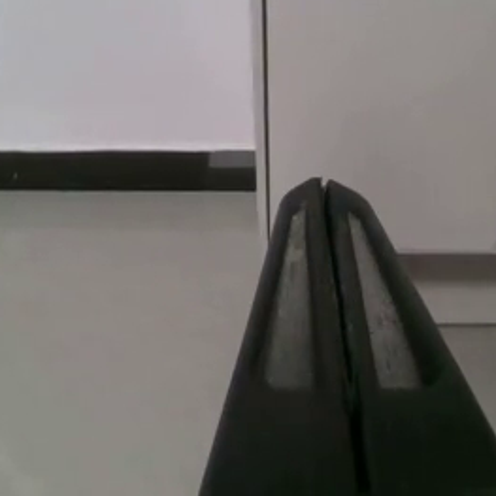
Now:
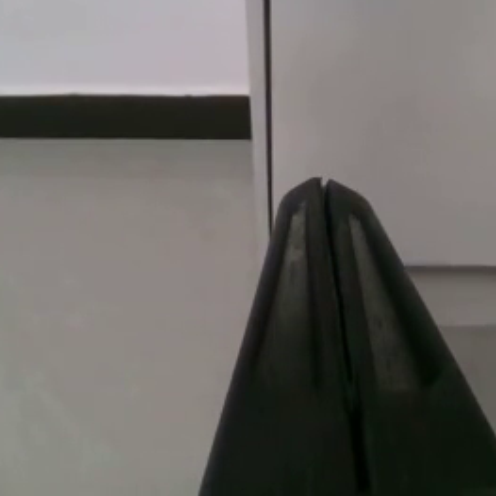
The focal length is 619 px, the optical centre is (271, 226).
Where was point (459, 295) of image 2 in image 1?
[426, 299]
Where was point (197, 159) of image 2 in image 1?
[207, 204]
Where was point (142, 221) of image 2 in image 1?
[161, 250]
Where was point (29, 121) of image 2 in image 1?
[70, 174]
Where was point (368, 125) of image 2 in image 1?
[338, 122]
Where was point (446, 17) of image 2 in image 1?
[383, 37]
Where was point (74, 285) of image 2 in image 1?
[104, 297]
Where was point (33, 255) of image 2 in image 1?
[69, 275]
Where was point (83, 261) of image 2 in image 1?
[112, 279]
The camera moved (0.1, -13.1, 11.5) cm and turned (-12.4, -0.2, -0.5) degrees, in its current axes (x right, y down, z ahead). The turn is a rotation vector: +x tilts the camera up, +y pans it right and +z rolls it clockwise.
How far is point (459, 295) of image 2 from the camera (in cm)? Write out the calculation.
Match in image 1: (426, 299)
Lens distortion: small
With the camera's turn undone = (426, 299) rotated by (12.4, 0.2, 0.5) degrees = (428, 166)
Disparity in y = 166 − 295 = -129 px
Pixels from centre = 166 − 226 = -60 px
Depth = (focal length × move down − pixels from centre × move ahead) ÷ disparity = (619 × (-13.1) − (-60) × 11.5) ÷ (-129) = (-8108.9 − (-690)) ÷ (-129) = -7418.9 ÷ (-129) = 57.5 cm
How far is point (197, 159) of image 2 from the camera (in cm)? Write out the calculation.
Match in image 1: (207, 204)
Lens distortion: small
With the camera's turn undone = (207, 204) rotated by (12.4, 0.2, 0.5) degrees = (208, 66)
Disparity in y = 66 − 159 = -93 px
Pixels from centre = 66 − 226 = -160 px
Depth = (focal length × move down − pixels from centre × move ahead) ÷ disparity = (619 × (-13.1) − (-160) × 11.5) ÷ (-93) = (-8108.9 − (-1840)) ÷ (-93) = -6268.9 ÷ (-93) = 67.4 cm
